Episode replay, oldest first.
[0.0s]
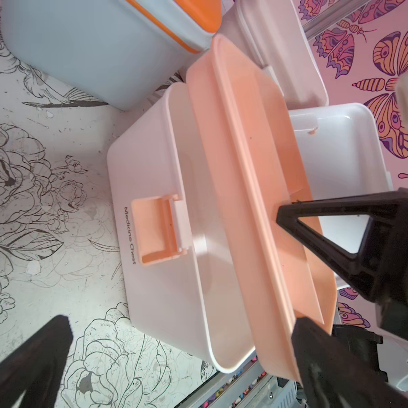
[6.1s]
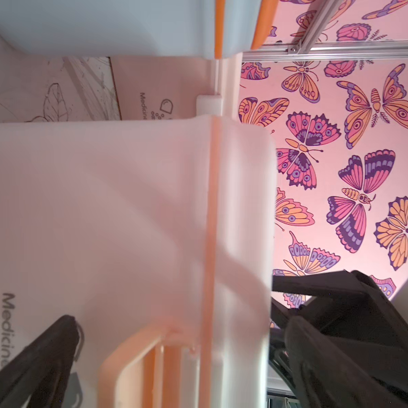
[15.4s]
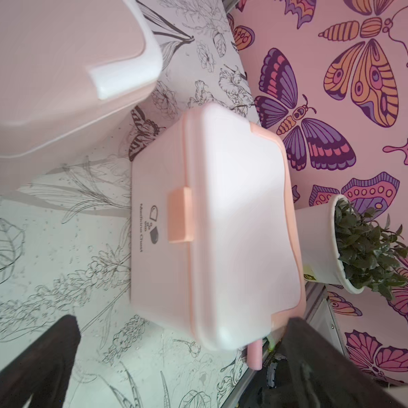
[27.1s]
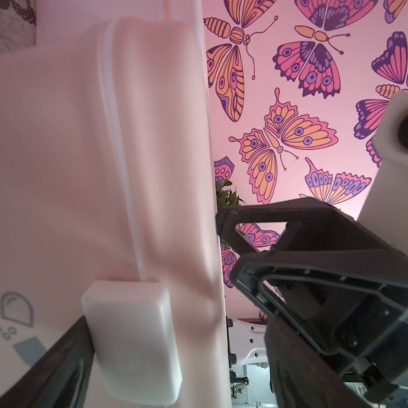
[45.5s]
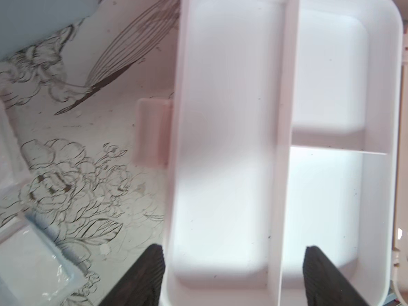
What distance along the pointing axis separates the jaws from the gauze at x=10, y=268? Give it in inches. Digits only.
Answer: 3.5
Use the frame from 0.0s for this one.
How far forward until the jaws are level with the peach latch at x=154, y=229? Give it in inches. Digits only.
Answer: 3.1
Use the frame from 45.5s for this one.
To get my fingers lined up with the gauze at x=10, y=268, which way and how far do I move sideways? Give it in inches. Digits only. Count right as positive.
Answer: -9.0
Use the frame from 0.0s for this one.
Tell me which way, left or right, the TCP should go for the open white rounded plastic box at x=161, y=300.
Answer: left
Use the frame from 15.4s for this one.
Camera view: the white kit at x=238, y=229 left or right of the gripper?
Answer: right
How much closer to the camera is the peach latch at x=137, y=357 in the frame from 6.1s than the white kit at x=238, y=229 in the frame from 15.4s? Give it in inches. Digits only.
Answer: 5.4
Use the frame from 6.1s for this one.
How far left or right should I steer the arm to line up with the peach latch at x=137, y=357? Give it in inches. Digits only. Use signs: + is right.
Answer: -0.6
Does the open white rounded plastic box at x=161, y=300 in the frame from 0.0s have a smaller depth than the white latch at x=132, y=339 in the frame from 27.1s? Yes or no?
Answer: no
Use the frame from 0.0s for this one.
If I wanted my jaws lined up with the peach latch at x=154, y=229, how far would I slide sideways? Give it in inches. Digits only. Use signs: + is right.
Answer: -0.9
